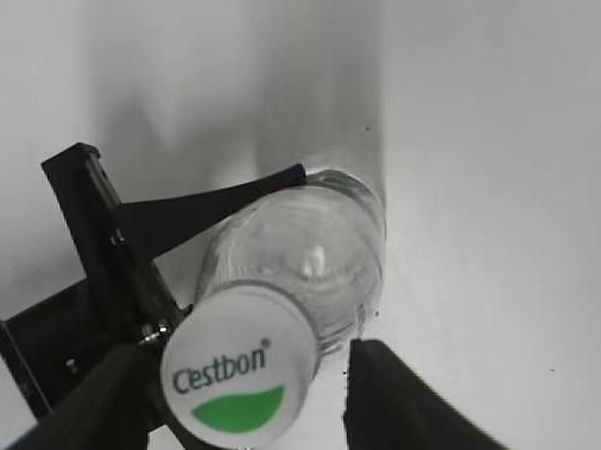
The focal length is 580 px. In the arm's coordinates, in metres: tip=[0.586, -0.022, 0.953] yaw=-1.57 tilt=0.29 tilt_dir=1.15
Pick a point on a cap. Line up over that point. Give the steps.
Cap: at (241, 359)
Spot straight below the gripper: (253, 373)
Gap right in the image ≈ -0.003 m
Gap up in the image ≈ 0.003 m
Image right, in the arm's axes = (cos(yaw), sin(yaw)) = (cos(-1.57), sin(-1.57)) = (0.001, -1.000)
Image up, in the arm's axes = (-sin(yaw), cos(yaw)) = (1.000, 0.001)
Move = gap right × image right + gap up × image up = -0.003 × (0.001, -1.000) + 0.003 × (1.000, 0.001) = (0.003, 0.003) m
New position = tip + move = (0.586, -0.022) + (0.003, 0.003) = (0.589, -0.019) m
Length of the move = √(0.003² + 0.003²) = 0.004 m
Lined up already (within 0.02 m)? 0.004 < 0.02, so yes
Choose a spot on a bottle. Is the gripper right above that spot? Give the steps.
Bottle: at (291, 273)
Spot straight below the gripper: (253, 373)
Gap right in the image ≈ 0.000 m
Gap up in the image ≈ 0.010 m
Image right, in the arm's axes = (cos(yaw), sin(yaw)) = (cos(-1.57), sin(-1.57)) = (0.001, -1.000)
Image up, in the arm's axes = (-sin(yaw), cos(yaw)) = (1.000, 0.001)
Move = gap right × image right + gap up × image up = 0.000 × (0.001, -1.000) + 0.010 × (1.000, 0.001) = (0.010, 0.000) m
New position = tip + move = (0.586, -0.022) + (0.010, 0.000) = (0.596, -0.022) m
Length of the move = √(0.010² + 0.000²) = 0.010 m
Lined up (within 0.02 m)? 0.010 < 0.02, so yes
